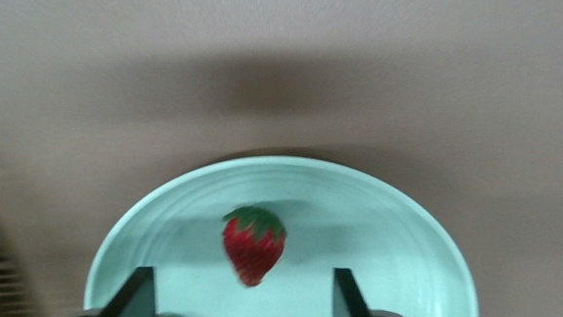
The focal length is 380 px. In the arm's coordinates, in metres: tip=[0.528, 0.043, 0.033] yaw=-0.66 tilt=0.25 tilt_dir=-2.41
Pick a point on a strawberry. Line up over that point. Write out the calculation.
Strawberry: at (255, 235)
Spot straight below the gripper: (247, 257)
Error right in the image: about 0.004 m
Error up in the image: about 0.009 m
Image right, in the arm's axes = (cos(yaw), sin(yaw)) = (cos(-0.66), sin(-0.66)) = (0.790, -0.613)
Image up, in the arm's axes = (-sin(yaw), cos(yaw)) = (0.613, 0.790)
Move = error right * image right + error up * image up = 0.004 * (0.790, -0.613) + 0.009 * (0.613, 0.790) = (0.009, 0.005) m
New position = tip + move = (0.528, 0.043) + (0.009, 0.005) = (0.537, 0.048) m
Length of the move = sqrt(0.009^2 + 0.005^2) = 0.010 m
Already lined up (within 0.02 m)? 0.010 < 0.02, so yes
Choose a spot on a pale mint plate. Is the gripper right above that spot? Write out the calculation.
Pale mint plate: at (348, 220)
Spot straight below the gripper: (247, 257)
Error right in the image: about 0.050 m
Error up in the image: about 0.009 m
Image right, in the arm's axes = (cos(yaw), sin(yaw)) = (cos(-0.66), sin(-0.66)) = (0.790, -0.613)
Image up, in the arm's axes = (-sin(yaw), cos(yaw)) = (0.613, 0.790)
Move = error right * image right + error up * image up = 0.050 * (0.790, -0.613) + 0.009 * (0.613, 0.790) = (0.045, -0.024) m
New position = tip + move = (0.528, 0.043) + (0.045, -0.024) = (0.573, 0.019) m
Length of the move = sqrt(0.045^2 + (-0.024)^2) = 0.051 m
Lined up (within 0.02 m)? 0.051 >= 0.02, so no
